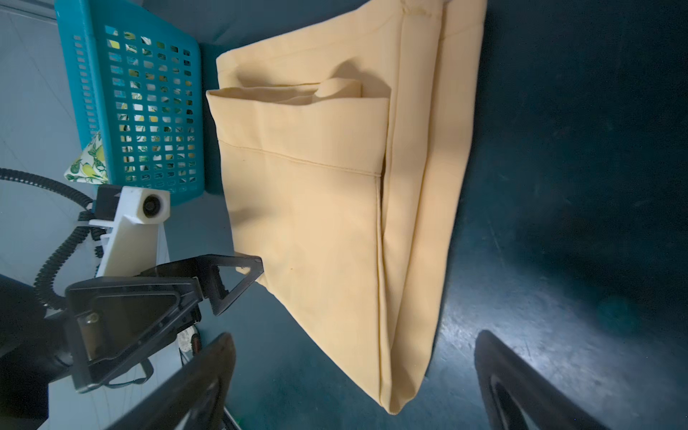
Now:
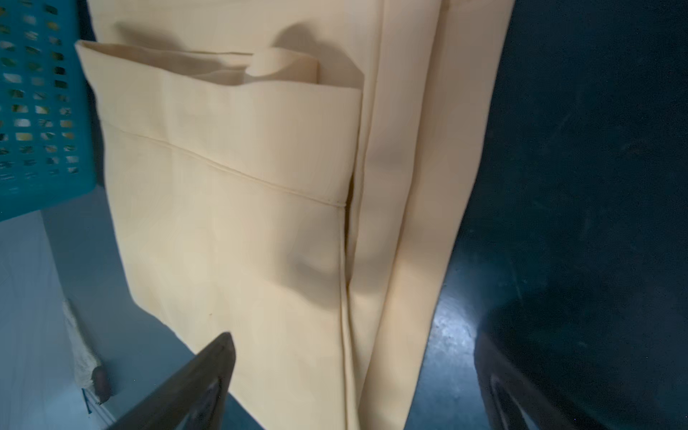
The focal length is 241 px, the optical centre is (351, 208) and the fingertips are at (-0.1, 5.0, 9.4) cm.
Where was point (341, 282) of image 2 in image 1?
[377, 230]
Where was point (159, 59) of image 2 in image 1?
[251, 93]
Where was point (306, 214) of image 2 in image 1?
[354, 184]
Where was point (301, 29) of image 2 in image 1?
[349, 64]
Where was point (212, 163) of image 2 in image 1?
[291, 158]
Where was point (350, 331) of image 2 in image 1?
[383, 266]
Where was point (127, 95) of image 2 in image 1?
[234, 121]
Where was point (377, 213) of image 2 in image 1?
[403, 178]
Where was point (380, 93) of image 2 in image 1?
[400, 100]
